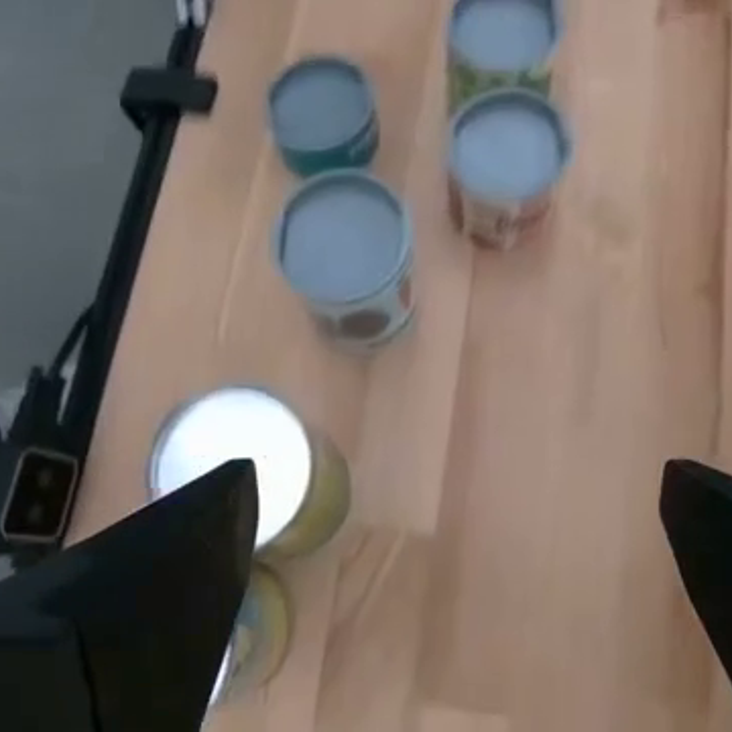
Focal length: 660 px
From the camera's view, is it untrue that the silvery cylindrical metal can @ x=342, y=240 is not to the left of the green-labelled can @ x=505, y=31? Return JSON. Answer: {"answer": "yes"}
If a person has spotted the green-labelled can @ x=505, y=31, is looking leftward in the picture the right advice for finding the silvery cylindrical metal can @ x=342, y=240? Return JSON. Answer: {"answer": "yes"}
